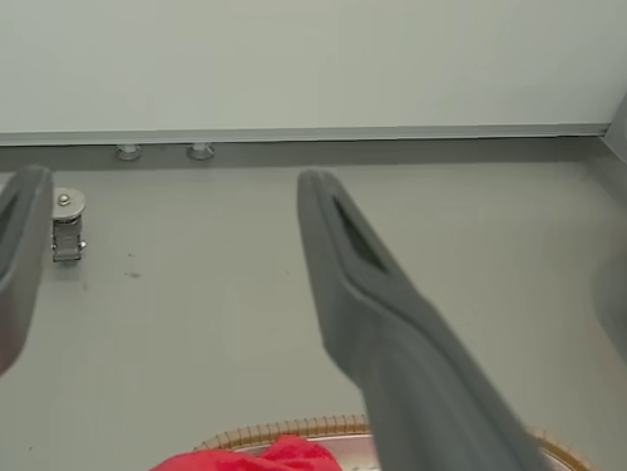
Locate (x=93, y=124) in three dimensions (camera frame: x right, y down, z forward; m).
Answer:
(-0.261, -0.132, 0.702)

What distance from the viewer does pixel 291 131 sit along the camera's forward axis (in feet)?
2.586

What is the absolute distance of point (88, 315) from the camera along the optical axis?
622 millimetres

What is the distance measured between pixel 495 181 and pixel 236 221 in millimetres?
373

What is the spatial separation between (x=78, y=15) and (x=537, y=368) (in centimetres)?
59.6

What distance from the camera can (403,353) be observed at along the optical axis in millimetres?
80

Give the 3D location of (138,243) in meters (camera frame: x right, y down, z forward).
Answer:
(-0.202, 0.011, 0.705)

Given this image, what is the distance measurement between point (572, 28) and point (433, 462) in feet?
2.690

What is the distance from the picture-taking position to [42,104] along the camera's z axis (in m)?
0.661

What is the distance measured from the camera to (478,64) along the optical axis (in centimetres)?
78.9

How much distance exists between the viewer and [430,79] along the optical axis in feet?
2.580

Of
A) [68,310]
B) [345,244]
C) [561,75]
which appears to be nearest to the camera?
[345,244]

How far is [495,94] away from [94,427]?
0.620 metres

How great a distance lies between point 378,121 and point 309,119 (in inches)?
3.55

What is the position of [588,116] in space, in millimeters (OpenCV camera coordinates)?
(357, -162, 899)

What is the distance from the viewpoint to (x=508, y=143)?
0.981 m

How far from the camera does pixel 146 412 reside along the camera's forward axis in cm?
56.7

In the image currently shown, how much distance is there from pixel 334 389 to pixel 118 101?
392 millimetres

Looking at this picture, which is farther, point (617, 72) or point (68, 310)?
point (617, 72)

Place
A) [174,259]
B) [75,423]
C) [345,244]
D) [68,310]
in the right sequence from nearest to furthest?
[345,244] < [75,423] < [68,310] < [174,259]

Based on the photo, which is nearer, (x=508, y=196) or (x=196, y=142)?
(x=196, y=142)

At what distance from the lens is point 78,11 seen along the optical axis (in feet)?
1.951

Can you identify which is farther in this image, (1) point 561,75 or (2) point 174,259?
(1) point 561,75
